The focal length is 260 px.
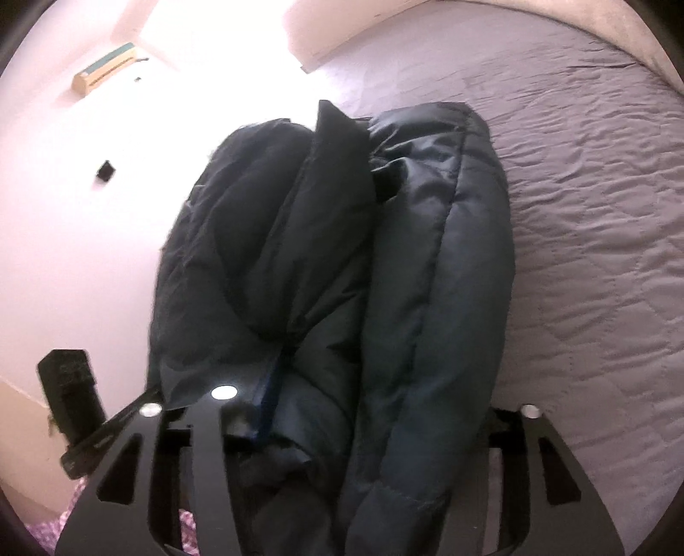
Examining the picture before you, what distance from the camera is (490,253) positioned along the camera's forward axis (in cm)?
7.1

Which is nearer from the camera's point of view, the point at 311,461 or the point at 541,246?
the point at 311,461

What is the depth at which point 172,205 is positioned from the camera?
1.698 meters

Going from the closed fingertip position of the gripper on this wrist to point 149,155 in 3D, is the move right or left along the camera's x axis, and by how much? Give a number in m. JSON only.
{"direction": "left", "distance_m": 1.556}

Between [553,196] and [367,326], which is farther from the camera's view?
[553,196]

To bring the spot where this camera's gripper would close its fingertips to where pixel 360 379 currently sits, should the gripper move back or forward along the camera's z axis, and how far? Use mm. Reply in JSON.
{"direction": "back", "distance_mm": 47}

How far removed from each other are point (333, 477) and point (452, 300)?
0.066 m

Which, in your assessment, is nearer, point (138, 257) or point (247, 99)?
point (138, 257)

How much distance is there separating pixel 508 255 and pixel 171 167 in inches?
93.66

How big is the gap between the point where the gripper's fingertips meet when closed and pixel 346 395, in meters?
0.050

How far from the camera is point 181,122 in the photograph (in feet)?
5.893

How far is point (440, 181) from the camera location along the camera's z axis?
8.7 cm

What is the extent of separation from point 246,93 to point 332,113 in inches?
131.16

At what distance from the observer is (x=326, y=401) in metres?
0.078

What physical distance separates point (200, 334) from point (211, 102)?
302.4 cm

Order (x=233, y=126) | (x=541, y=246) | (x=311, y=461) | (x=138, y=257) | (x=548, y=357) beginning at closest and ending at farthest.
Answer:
1. (x=311, y=461)
2. (x=548, y=357)
3. (x=541, y=246)
4. (x=138, y=257)
5. (x=233, y=126)

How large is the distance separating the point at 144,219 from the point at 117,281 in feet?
1.638

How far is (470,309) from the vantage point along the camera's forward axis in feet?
0.217

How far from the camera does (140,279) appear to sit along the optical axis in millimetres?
1430

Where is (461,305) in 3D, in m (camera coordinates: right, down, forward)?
(0.033, 0.007, 0.068)

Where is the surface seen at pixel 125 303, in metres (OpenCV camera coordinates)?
(-1.418, 0.151, 1.308)

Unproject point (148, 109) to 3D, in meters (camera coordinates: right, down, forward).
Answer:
(-1.738, -1.549, 1.527)

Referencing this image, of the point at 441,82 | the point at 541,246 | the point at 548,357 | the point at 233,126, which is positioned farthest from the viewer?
the point at 233,126

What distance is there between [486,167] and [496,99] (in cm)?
17.7

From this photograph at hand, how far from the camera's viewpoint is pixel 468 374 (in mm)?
62

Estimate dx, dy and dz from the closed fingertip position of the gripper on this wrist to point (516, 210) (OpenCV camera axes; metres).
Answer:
(0.105, -0.079, 0.001)

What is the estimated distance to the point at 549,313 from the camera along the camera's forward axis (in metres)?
0.098
